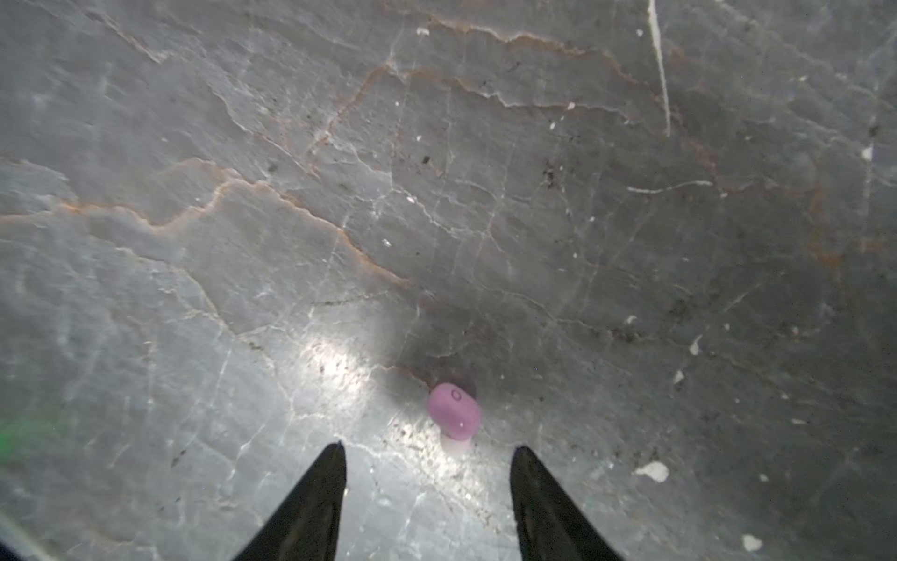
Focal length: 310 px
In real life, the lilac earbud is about 23 millimeters long.
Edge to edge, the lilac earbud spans 16 millimeters.
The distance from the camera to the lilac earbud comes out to 117 millimeters.
